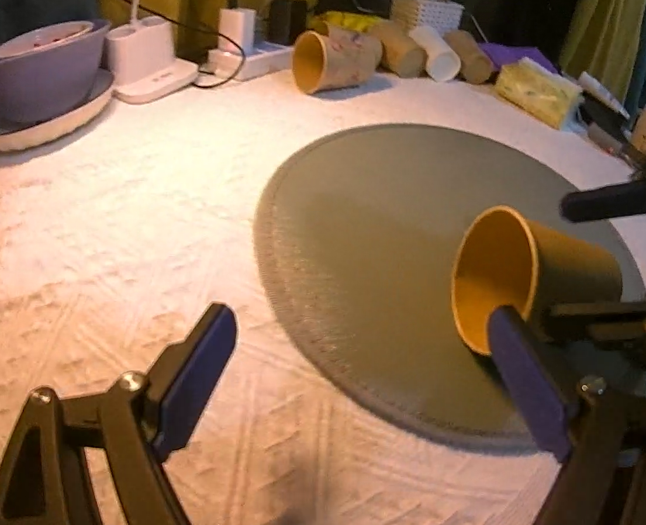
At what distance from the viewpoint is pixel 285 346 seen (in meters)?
0.17

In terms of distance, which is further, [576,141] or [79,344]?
[576,141]

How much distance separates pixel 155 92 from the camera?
0.33 meters

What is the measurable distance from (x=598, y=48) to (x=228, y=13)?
3.675 feet

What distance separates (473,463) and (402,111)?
352 millimetres

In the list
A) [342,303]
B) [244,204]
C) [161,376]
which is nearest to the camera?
[161,376]

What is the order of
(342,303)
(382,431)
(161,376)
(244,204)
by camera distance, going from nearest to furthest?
1. (161,376)
2. (382,431)
3. (342,303)
4. (244,204)

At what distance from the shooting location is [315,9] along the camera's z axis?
0.47m

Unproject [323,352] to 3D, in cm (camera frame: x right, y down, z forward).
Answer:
(-0.1, 4.2, 16.6)

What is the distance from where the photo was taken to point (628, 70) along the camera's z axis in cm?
72.6

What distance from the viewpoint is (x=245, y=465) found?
0.415ft

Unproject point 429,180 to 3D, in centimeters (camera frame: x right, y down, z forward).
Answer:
(8.6, -6.5, 27.3)

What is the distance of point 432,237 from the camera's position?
0.23m

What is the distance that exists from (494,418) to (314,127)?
282mm

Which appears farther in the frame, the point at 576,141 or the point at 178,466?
the point at 576,141

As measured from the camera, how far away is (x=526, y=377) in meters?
0.08

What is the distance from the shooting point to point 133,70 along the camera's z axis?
32.4cm

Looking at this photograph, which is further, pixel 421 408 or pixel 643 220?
pixel 643 220

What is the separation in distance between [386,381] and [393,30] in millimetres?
486

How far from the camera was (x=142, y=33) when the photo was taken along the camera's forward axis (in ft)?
1.00

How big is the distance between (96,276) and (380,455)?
0.564 feet

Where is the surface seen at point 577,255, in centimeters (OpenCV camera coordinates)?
(11.4, 0.0, 13.2)

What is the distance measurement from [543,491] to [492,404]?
55mm
